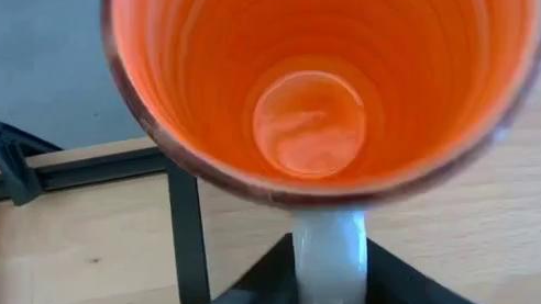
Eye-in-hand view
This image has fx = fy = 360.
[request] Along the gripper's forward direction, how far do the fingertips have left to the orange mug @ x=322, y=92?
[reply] About 0.048 m.
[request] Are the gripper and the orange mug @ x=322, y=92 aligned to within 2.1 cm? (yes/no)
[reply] no
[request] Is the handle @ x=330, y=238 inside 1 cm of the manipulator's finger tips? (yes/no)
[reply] no
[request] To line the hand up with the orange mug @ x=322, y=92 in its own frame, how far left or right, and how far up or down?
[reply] Right by 0.003 m, then up by 0.041 m.
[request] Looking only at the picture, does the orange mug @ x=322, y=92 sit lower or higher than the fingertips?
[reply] Higher.
